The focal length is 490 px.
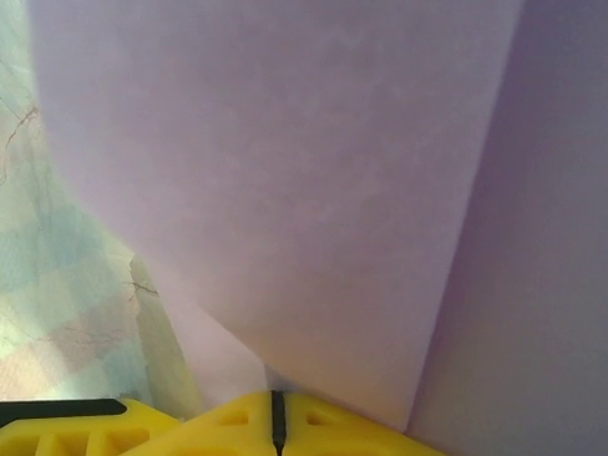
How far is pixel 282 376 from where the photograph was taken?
0.292 ft

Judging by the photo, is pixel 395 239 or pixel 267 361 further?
pixel 267 361

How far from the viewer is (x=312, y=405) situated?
0.273 feet

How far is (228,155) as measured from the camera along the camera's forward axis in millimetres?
75

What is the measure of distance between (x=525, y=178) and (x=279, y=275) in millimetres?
40

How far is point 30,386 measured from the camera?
0.21 meters

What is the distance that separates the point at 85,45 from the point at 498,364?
0.270ft

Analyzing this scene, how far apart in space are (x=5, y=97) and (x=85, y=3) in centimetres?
5.1

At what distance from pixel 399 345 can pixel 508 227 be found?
24mm

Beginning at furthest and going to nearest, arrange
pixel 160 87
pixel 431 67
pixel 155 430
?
pixel 155 430 > pixel 160 87 > pixel 431 67

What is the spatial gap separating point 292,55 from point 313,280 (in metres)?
0.03

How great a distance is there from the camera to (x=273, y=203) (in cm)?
7.3

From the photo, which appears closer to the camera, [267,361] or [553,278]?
[553,278]

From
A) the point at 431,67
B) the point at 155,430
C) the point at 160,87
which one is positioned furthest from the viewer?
the point at 155,430

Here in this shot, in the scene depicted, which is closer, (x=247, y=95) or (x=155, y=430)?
(x=247, y=95)

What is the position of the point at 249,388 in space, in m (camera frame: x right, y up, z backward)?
(-0.011, -0.032, -0.097)

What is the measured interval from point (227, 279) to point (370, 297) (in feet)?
0.10

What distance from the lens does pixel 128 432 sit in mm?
111

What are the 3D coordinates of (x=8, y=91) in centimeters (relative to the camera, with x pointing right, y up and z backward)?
(-7.1, 3.3, -11.3)

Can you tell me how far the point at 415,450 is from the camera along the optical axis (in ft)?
0.23

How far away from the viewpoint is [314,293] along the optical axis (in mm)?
75

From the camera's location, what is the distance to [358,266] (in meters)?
0.07

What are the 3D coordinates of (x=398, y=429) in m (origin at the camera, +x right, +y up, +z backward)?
(0.015, -0.031, -0.077)
